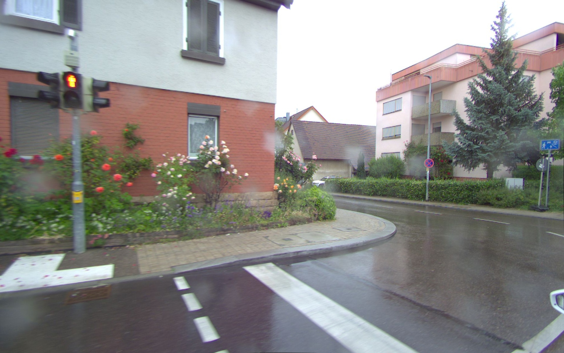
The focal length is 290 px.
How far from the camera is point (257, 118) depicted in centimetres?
881

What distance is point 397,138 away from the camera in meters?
31.1

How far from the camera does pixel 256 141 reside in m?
8.83

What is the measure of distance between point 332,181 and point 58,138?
26709 mm

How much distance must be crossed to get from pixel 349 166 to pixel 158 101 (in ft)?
116

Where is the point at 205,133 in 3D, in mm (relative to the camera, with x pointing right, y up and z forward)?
(-2287, 1265, 8392)

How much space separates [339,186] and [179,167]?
24701 millimetres

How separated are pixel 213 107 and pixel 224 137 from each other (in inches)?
33.5

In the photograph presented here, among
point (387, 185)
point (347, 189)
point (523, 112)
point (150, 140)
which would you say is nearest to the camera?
point (150, 140)

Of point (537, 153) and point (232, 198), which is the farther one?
point (537, 153)

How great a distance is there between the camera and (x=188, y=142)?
8184 millimetres

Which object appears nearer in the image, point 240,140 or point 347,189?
point 240,140

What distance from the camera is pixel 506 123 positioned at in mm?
17438

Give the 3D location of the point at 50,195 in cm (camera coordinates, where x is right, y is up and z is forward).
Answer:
(-519, -36, 643)

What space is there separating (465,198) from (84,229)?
1883 centimetres

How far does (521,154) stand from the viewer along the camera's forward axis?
1687 centimetres

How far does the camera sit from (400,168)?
1134 inches

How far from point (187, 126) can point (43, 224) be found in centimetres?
395

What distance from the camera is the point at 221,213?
7.02 meters

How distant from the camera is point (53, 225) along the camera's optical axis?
5265mm

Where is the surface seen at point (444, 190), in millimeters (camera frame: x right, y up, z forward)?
(10369, -726, 18726)

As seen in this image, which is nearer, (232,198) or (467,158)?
(232,198)

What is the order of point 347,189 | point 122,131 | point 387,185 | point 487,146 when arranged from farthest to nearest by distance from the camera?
point 347,189
point 387,185
point 487,146
point 122,131
